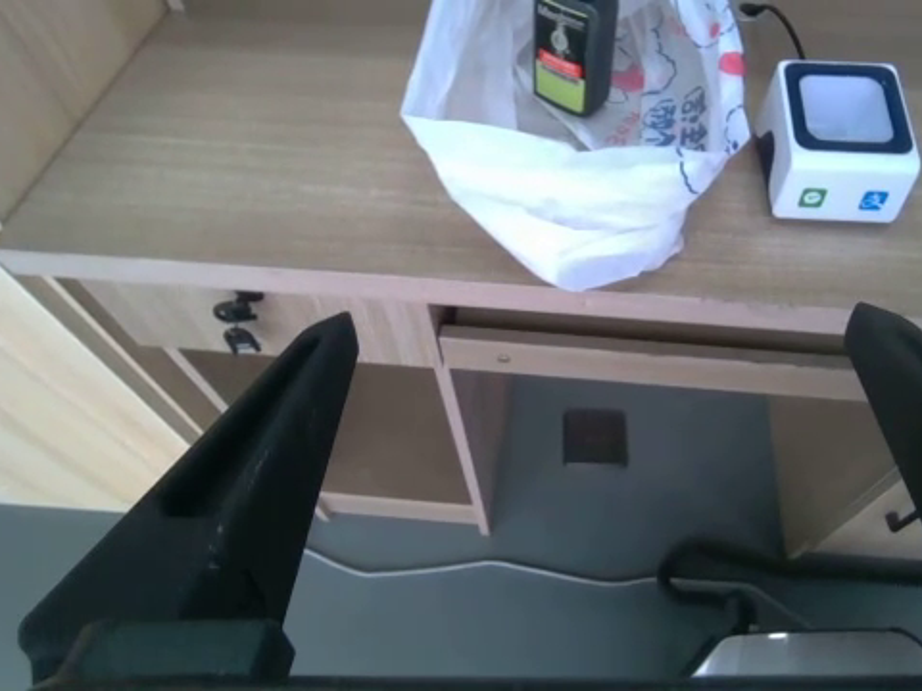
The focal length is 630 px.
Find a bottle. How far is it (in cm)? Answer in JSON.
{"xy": [563, 79], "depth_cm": 50.3}
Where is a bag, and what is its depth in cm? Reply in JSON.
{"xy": [581, 189], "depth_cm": 39.1}
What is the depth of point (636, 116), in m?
0.523
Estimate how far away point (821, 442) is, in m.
0.901
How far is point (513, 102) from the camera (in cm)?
52.0
